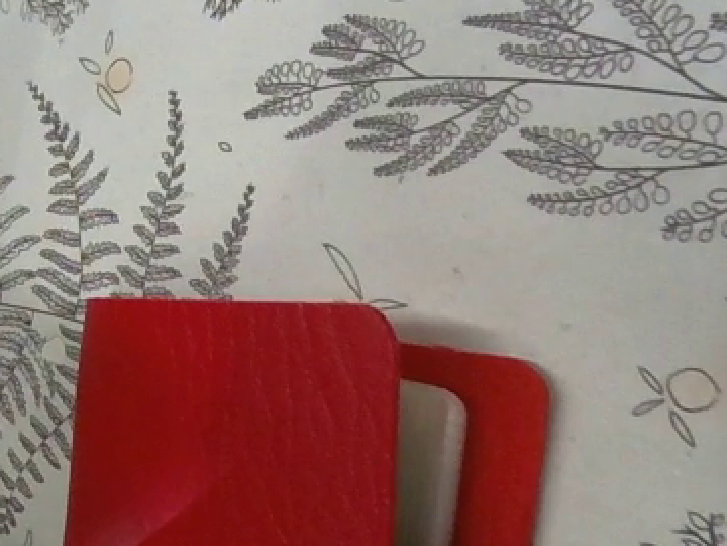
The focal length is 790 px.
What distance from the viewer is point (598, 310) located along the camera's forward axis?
0.363 feet

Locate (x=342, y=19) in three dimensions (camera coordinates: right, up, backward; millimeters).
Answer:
(-4, 42, -136)

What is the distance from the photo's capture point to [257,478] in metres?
0.117

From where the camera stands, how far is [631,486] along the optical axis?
0.347 feet

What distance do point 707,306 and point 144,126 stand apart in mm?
105

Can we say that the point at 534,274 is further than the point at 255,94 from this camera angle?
No

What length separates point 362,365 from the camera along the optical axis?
11.4 centimetres

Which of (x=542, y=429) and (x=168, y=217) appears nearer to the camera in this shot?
(x=542, y=429)

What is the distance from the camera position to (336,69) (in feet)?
0.444

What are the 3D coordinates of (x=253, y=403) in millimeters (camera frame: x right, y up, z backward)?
(-17, -20, -120)

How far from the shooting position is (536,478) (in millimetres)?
110

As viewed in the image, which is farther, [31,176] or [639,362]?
[31,176]

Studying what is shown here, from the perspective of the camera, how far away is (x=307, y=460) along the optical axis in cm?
11.4

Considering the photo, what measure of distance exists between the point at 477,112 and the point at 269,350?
0.156 ft

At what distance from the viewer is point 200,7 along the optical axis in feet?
0.496

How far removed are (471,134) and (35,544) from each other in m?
0.119

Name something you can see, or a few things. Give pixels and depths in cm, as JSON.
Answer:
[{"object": "card holder", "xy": [227, 435], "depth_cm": 12.1}]
